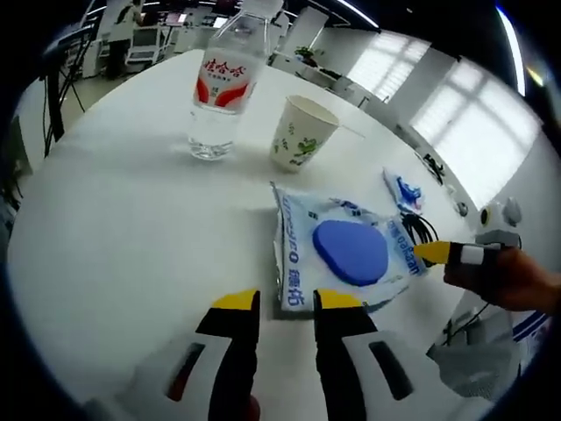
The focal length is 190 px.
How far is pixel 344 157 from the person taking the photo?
350 millimetres

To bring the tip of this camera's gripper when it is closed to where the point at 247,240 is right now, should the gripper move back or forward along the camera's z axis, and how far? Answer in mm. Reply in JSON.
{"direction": "forward", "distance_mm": 26}

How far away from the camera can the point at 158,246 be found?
0.111m

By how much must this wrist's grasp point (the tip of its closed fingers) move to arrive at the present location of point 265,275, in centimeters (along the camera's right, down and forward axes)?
(-1.4, 0.1, 1.4)

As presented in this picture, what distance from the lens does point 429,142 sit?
2.010 m

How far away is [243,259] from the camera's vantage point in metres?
0.139

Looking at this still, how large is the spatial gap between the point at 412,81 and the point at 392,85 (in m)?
0.483

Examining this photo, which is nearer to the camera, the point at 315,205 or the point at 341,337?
the point at 341,337

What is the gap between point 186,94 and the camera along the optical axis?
0.258 meters

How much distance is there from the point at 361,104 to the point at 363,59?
1.748 meters

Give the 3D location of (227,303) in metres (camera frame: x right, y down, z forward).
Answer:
(-0.032, 0.051, 0.088)

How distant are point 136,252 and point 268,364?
12.3 cm

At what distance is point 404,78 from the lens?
2251 millimetres

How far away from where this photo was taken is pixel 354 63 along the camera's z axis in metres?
3.343

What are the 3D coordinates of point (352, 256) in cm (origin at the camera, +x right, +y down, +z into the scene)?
(6.6, 4.7, 17.3)

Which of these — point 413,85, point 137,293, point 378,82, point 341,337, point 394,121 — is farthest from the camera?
point 378,82

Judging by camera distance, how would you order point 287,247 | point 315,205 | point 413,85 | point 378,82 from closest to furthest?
point 287,247
point 315,205
point 413,85
point 378,82

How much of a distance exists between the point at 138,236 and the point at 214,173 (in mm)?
99

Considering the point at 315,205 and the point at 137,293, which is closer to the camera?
the point at 137,293

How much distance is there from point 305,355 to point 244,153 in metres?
0.220

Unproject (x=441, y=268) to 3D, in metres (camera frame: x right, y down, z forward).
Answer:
(0.347, 0.132, 0.291)

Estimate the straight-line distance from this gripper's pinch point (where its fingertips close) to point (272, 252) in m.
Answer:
0.035

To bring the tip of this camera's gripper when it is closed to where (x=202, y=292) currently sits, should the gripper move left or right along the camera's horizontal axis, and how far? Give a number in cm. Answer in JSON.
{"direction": "left", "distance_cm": 5.5}

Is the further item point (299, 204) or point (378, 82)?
point (378, 82)

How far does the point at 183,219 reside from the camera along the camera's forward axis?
0.134 m

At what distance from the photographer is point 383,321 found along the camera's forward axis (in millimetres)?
154

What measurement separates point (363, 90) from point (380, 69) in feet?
2.472
